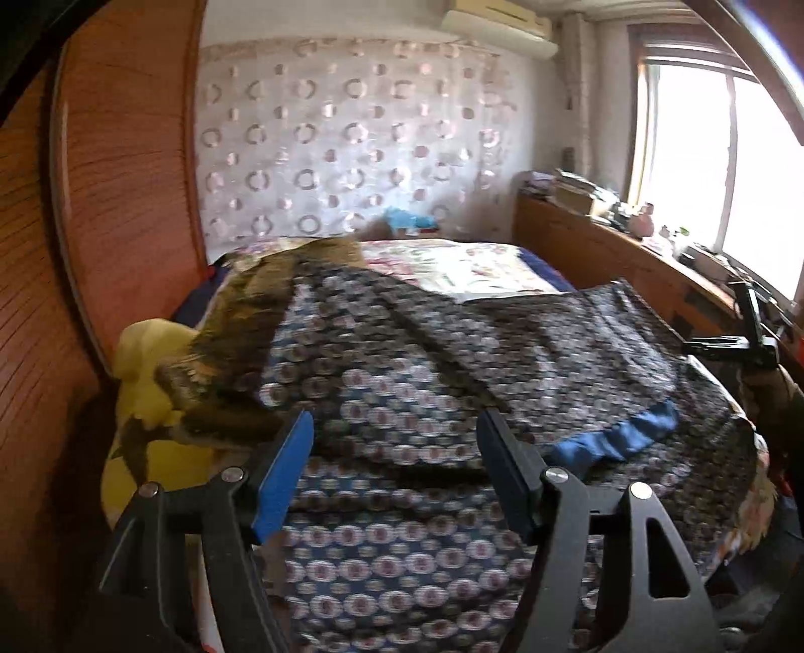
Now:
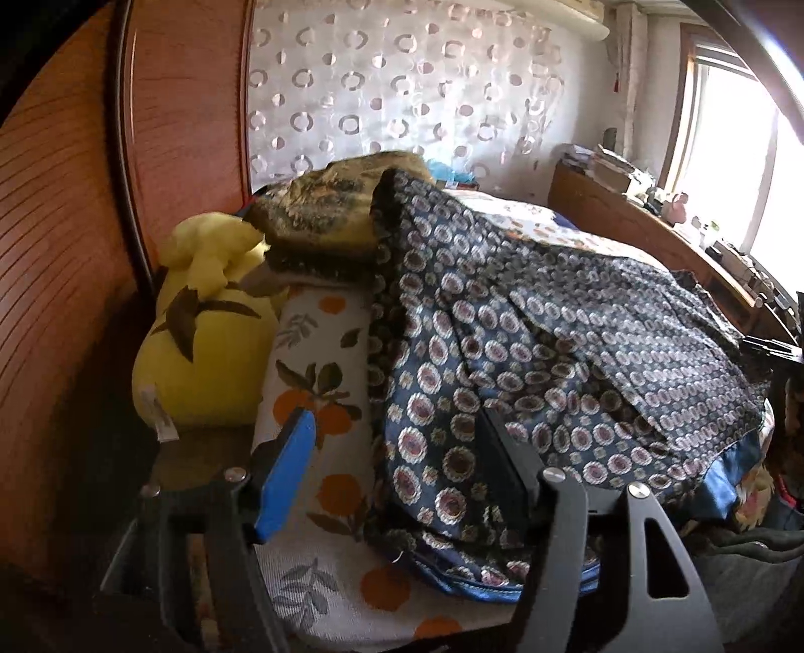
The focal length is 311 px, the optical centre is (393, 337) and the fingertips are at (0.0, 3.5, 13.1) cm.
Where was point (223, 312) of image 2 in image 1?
[171, 441]
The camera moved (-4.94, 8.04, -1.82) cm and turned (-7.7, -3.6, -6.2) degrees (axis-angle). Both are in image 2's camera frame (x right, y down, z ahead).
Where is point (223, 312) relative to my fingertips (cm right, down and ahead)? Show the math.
Same point in image 1: (171, 441)
Lens distortion: too large to triangulate
Depth ≈ 30.9 cm
Right of the camera ≈ -19.0 cm
Down from the camera ≈ -2.8 cm
Offset = (right, down, depth) - fingertips = (-19.0, -2.8, 30.9) - (0.0, 3.5, 13.1) = (-19.0, -6.3, 17.8) cm
Between the fingers? no
